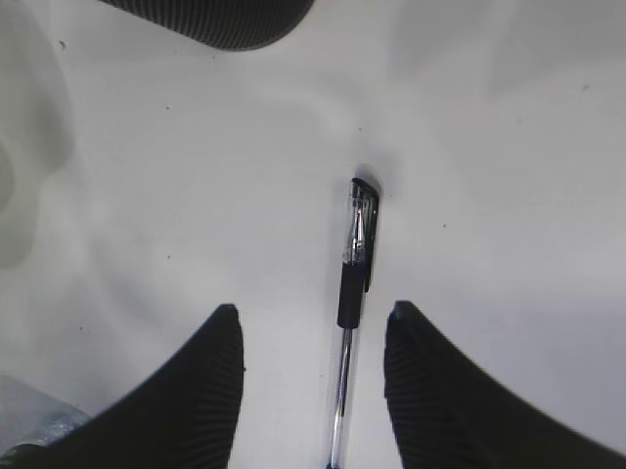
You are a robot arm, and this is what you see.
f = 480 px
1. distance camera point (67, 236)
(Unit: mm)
255
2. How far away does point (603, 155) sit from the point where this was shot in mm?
192
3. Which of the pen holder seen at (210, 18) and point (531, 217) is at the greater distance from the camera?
point (531, 217)
